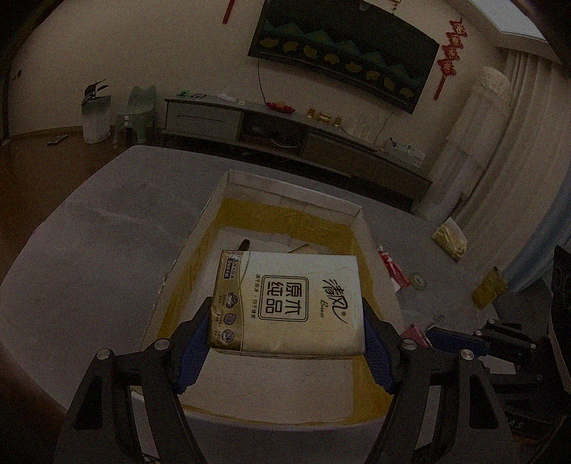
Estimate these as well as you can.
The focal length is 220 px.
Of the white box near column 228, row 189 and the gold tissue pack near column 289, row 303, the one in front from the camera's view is the gold tissue pack.
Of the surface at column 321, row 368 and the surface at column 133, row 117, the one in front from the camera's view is the surface at column 321, row 368.
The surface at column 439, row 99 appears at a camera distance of 51.9 in.
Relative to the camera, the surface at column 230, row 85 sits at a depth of 56.0 in.
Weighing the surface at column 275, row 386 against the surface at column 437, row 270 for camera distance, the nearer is the surface at column 275, row 386.
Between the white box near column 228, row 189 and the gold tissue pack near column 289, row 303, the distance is 10.6 in.
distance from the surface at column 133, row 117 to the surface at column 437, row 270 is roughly 81.5 in
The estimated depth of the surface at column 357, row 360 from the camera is 9.8 in.
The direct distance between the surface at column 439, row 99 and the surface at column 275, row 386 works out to 91.9 in.
